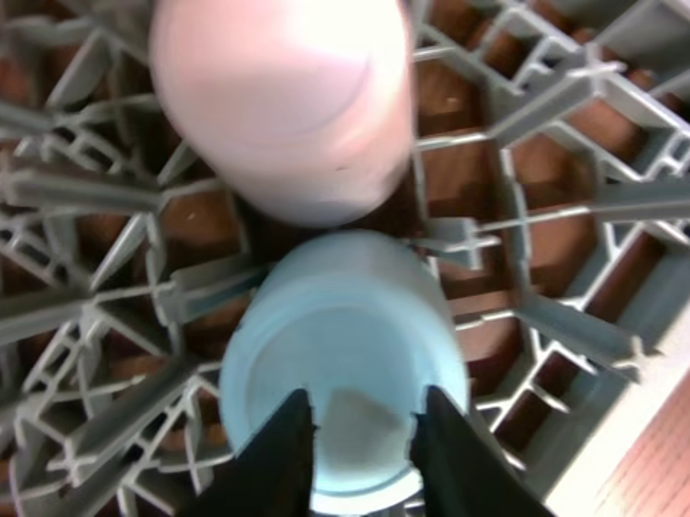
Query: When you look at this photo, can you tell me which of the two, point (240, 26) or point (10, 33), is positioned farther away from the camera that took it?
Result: point (10, 33)
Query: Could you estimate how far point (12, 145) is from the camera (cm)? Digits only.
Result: 19.9
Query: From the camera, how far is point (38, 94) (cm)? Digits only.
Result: 19.4
